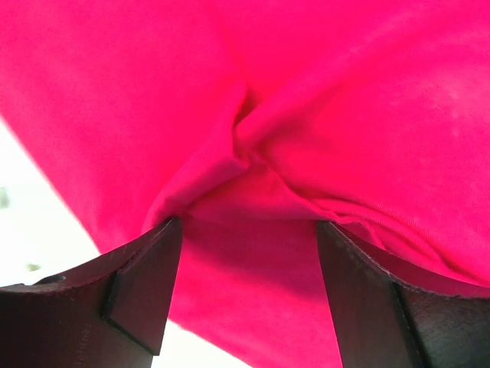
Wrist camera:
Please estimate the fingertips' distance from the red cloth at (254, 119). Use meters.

about 0.053m

